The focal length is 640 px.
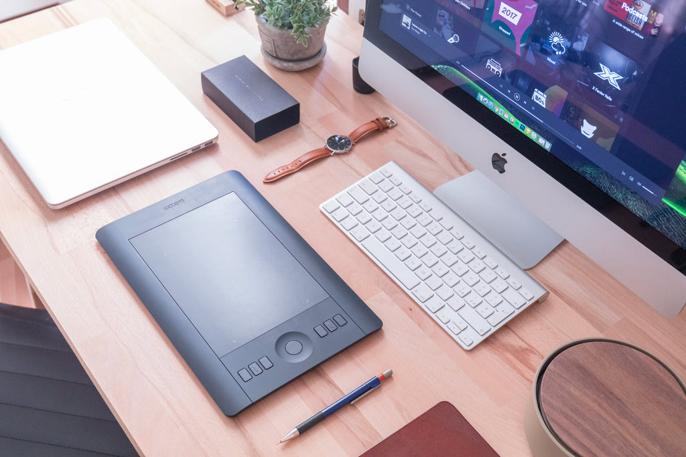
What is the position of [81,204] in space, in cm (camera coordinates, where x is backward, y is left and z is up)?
(-95, 39, 4)

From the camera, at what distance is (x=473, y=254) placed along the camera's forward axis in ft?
2.97

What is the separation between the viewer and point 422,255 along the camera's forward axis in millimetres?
905

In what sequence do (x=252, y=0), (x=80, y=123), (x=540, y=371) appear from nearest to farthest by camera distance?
1. (x=540, y=371)
2. (x=80, y=123)
3. (x=252, y=0)

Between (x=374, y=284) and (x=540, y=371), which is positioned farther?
(x=374, y=284)

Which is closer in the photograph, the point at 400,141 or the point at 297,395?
the point at 297,395

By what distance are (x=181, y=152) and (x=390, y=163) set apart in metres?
0.33

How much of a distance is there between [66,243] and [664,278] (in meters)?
0.78

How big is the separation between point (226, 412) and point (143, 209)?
34cm

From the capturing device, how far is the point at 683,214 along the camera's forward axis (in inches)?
27.2

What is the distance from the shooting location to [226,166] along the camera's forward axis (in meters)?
1.02

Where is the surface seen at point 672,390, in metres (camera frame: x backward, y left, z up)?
(-0.69, -0.36, -0.18)

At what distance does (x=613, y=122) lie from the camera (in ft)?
2.37

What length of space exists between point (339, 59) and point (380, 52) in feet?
0.83

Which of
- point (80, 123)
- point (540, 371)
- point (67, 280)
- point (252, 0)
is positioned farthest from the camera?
point (252, 0)

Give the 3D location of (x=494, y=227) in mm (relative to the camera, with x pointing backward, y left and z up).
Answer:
(-953, -225, 2)

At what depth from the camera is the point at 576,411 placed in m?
0.68

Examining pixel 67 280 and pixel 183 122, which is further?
pixel 183 122

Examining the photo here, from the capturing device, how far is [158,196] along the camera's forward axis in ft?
3.19

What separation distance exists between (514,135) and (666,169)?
204 mm

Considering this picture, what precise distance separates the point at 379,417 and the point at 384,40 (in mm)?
551

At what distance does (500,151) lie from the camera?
2.87 feet

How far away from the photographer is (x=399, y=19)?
928 millimetres
